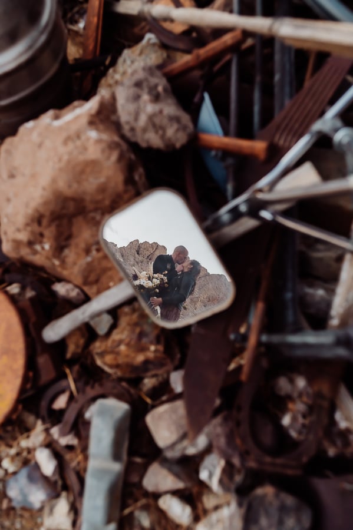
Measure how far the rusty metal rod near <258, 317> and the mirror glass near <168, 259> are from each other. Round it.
7 inches
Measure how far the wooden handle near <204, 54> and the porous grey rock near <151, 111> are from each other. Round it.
4 inches
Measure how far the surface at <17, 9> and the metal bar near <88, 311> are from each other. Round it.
15 inches
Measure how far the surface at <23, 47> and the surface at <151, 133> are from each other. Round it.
7 inches
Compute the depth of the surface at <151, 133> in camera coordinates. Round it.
29 inches
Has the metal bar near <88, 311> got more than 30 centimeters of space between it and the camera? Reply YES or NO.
YES
